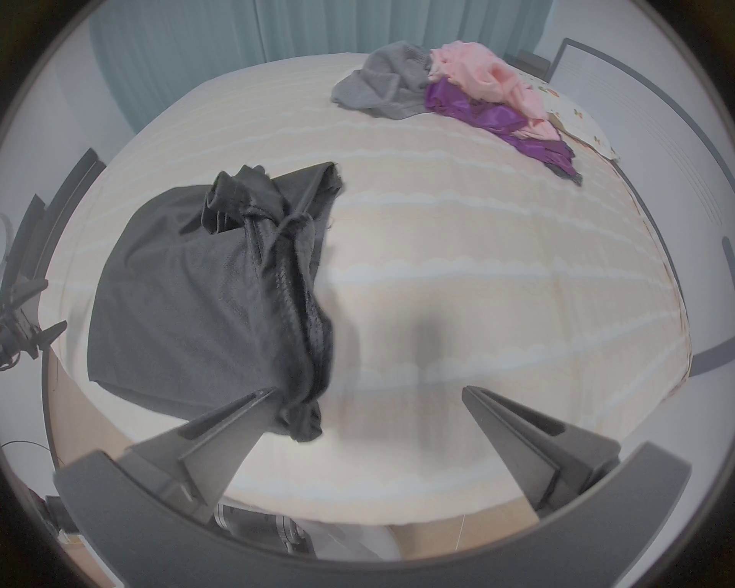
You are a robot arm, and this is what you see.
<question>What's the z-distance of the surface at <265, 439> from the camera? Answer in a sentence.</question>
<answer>Looking through the camera, the surface at <265, 439> is about 102 millimetres away.</answer>
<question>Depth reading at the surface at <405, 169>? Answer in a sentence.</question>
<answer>The picture puts the surface at <405, 169> at a depth of 188 millimetres.</answer>
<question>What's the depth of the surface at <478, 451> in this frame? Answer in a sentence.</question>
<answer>Relative to the camera, the surface at <478, 451> sits at a depth of 102 millimetres.</answer>
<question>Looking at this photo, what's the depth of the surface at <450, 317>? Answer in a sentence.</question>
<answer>The picture puts the surface at <450, 317> at a depth of 135 millimetres.</answer>
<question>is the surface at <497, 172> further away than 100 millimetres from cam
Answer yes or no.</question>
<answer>Yes</answer>
